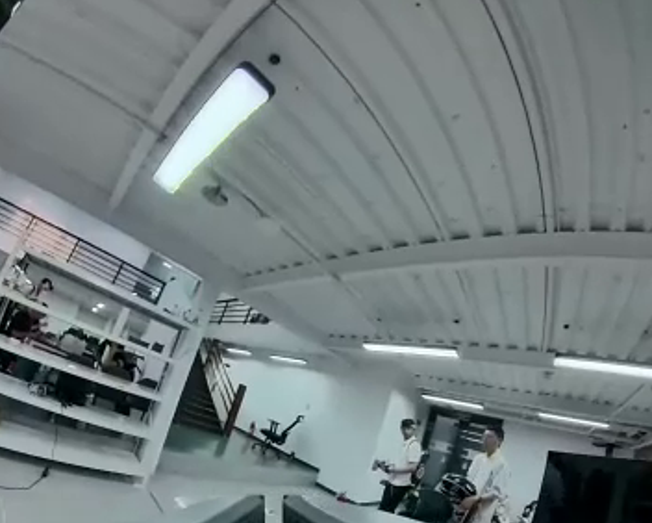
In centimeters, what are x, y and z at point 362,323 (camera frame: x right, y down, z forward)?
(58.0, 94.4, 437.2)

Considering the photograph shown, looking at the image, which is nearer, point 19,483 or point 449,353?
point 19,483

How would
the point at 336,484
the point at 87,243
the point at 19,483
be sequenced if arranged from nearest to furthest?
1. the point at 19,483
2. the point at 336,484
3. the point at 87,243

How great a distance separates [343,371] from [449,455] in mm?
2831

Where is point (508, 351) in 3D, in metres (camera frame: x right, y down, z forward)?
(2.487, 1.028, 3.437)

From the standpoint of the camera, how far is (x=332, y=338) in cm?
506.1

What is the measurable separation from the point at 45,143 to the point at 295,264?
10.216 ft

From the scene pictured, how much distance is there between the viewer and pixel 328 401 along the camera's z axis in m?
5.31

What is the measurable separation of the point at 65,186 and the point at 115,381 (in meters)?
2.35

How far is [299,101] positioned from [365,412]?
5020mm

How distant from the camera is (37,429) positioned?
164.2cm

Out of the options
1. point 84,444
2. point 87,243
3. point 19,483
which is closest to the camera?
point 19,483

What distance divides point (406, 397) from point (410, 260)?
12.718ft

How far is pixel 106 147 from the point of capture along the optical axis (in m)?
2.20

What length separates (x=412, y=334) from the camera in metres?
4.11

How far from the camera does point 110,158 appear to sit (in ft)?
7.66

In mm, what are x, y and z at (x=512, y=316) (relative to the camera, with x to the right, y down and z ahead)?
(2031, 466, 2861)

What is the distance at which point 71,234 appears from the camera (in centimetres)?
672.2

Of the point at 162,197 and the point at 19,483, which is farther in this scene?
the point at 162,197

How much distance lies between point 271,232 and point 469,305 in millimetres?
2171

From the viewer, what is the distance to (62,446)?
1.62 m

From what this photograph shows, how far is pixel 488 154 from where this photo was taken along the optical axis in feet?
5.36
